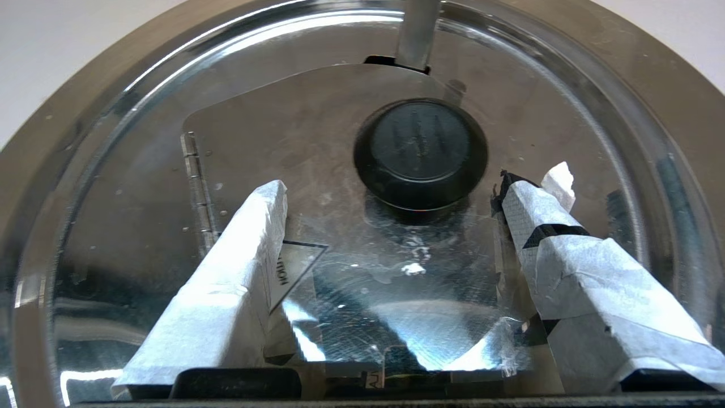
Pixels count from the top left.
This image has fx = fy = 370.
What's the camera's distance to the lid near 129,237? Tell me briefly.
Answer: It's roughly 0.107 metres from the lens.
Tell me the distance from the camera to the surface at 249,212. Tell me briefly.
Answer: Roughly 0.085 metres.
Is it the surface at 265,127 or the surface at 171,123 that's farther from the camera? Tell me briefly.
Answer: I'd go with the surface at 171,123.
